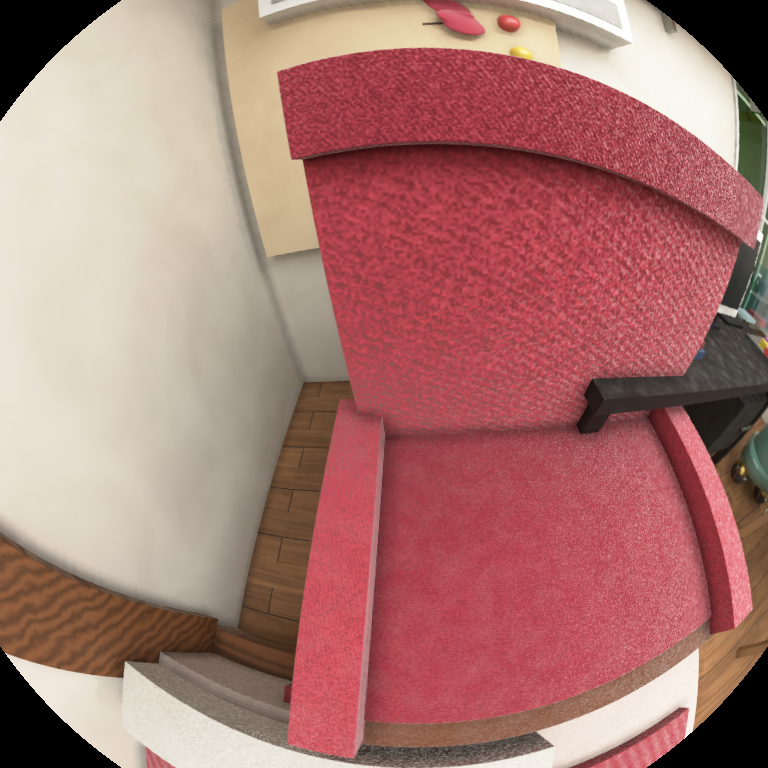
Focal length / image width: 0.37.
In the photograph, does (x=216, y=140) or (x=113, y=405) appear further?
(x=216, y=140)

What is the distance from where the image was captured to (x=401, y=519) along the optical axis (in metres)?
0.48

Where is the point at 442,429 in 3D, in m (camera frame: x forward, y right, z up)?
(0.608, 0.130, -0.101)

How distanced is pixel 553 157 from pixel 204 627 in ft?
4.45

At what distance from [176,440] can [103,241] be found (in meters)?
0.60

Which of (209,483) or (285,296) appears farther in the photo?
(285,296)

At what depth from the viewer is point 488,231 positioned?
0.31m

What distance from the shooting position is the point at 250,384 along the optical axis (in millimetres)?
1126

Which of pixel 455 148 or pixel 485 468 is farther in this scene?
pixel 485 468

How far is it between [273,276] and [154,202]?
753mm

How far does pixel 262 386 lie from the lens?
4.034 feet

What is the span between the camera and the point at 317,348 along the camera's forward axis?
154.7 cm

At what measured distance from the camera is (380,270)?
0.37 m

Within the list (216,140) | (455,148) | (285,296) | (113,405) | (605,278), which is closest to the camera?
(455,148)

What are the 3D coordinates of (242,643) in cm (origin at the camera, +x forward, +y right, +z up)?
(54.3, -45.8, -84.0)

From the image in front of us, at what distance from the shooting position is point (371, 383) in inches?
20.49

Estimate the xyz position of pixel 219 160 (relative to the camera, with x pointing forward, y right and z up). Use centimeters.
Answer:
(72.1, -65.1, 88.5)

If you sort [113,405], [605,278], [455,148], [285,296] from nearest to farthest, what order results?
[455,148]
[605,278]
[113,405]
[285,296]

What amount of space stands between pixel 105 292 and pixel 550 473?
110.6 cm

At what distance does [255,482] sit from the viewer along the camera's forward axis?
1.10 meters

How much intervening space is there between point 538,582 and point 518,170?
2.073 ft

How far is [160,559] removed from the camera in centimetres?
50.3

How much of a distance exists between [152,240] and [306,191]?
61.0 centimetres
